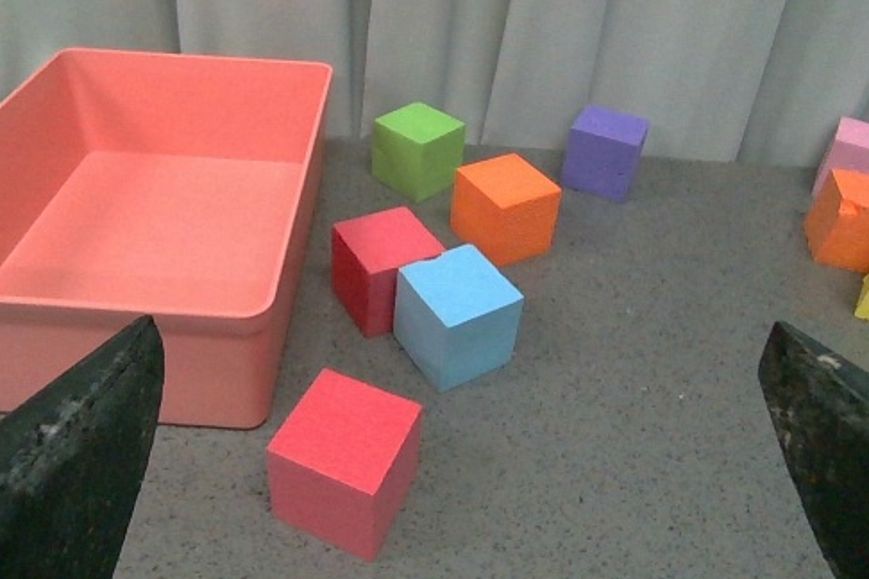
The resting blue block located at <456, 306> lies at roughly 43.0 cm from the camera.
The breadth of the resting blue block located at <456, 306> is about 8.5 cm.
